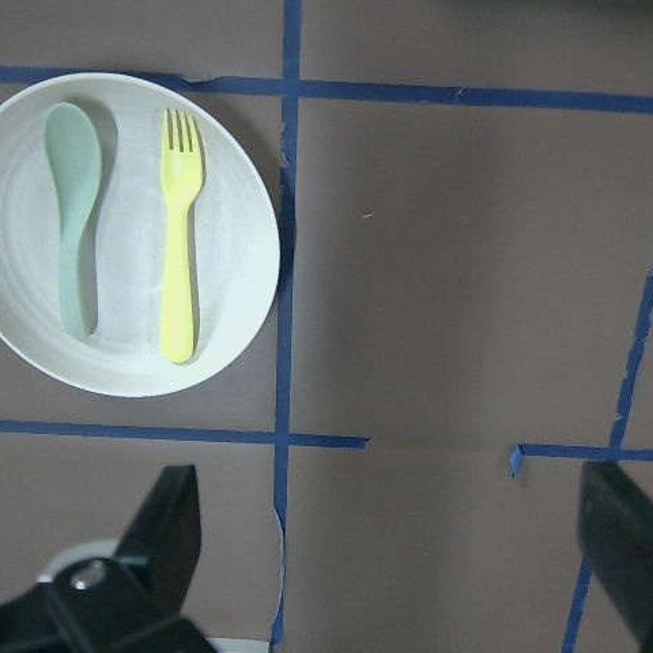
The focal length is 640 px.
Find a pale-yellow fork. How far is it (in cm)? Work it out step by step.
Pixel: (178, 252)
Edge pixels: (181, 363), (183, 112)
Apparent span = sqrt((183 - 181)**2 + (363 - 112)**2) = 251 px
Real span ~ 15.8 cm
Distance = focal length * real span / apparent span = 640 * 15.8 / 251 = 40.3 cm
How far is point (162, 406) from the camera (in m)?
0.453
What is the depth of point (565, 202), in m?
0.396
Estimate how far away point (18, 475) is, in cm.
47.2
